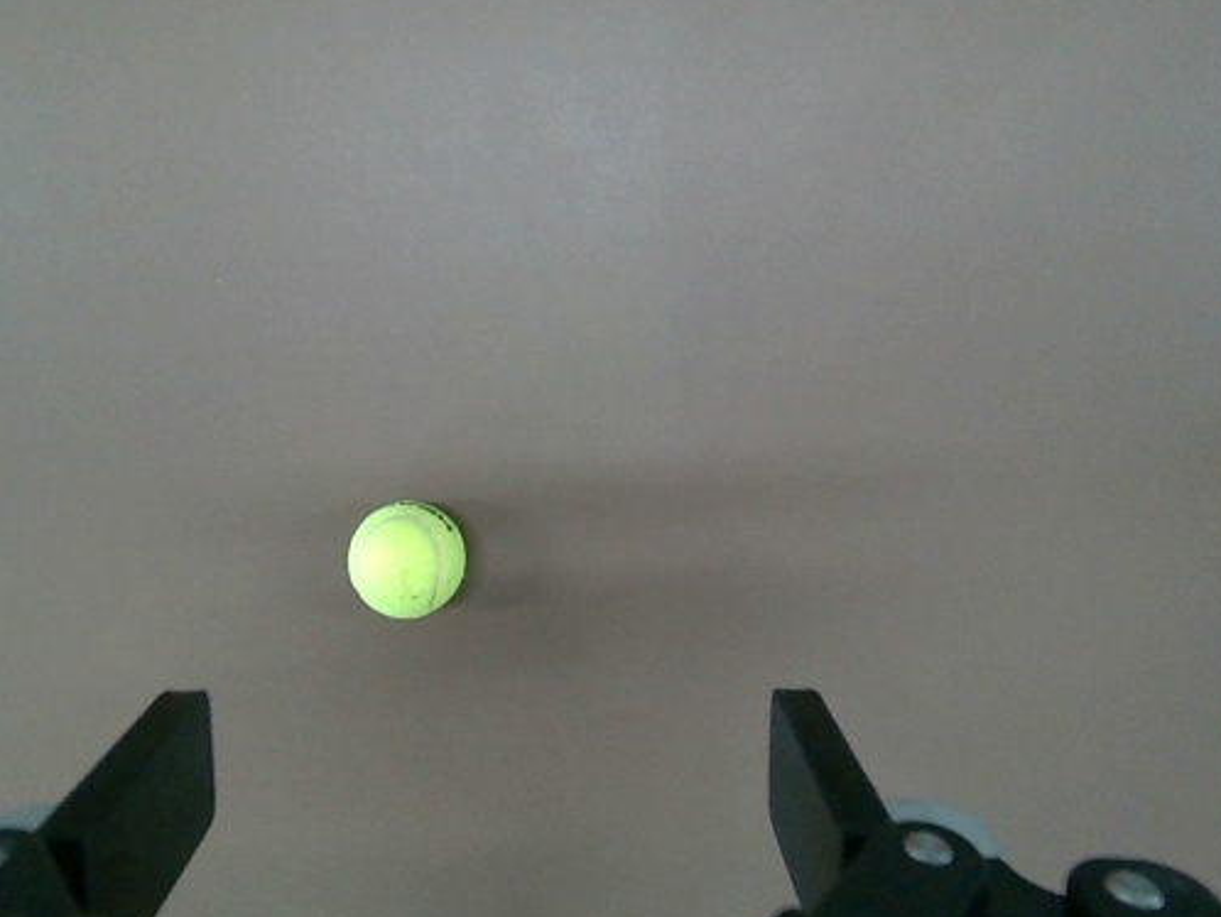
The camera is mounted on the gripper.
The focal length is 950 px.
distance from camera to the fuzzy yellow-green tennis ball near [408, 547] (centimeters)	51.6
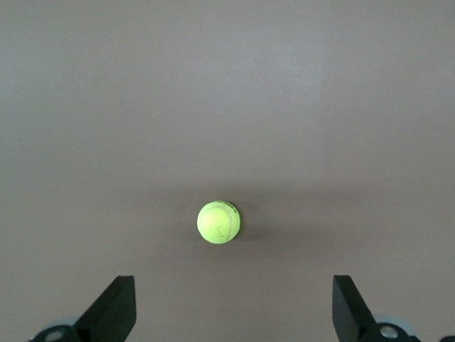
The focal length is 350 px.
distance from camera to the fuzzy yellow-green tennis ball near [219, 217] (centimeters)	50.5
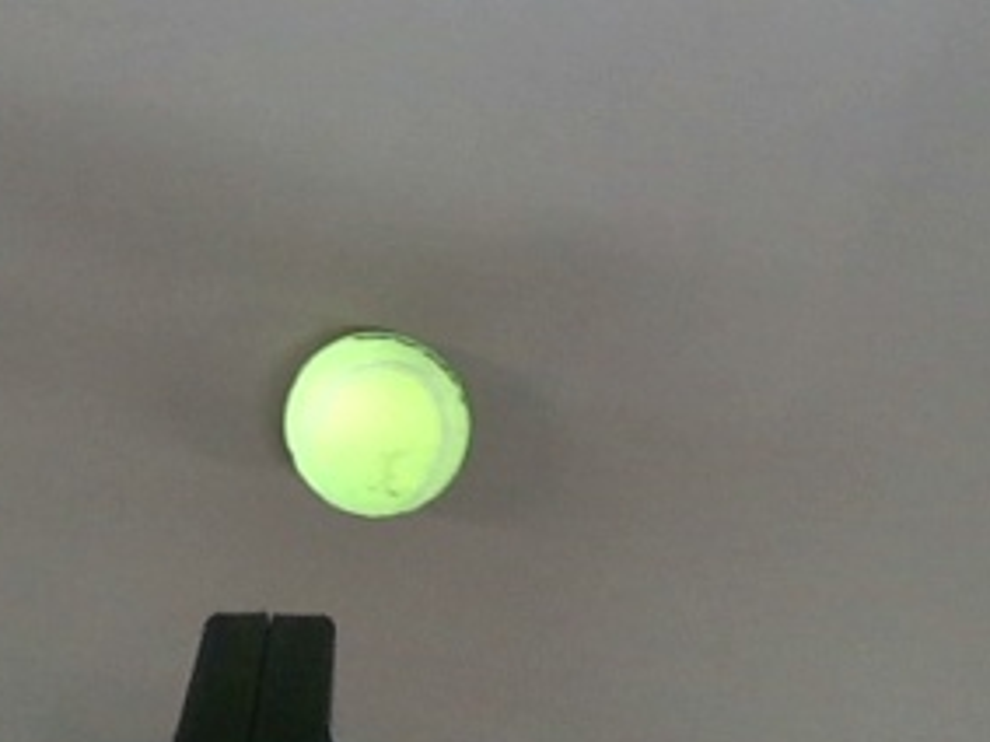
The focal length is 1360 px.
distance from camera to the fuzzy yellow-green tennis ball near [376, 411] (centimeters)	46.3
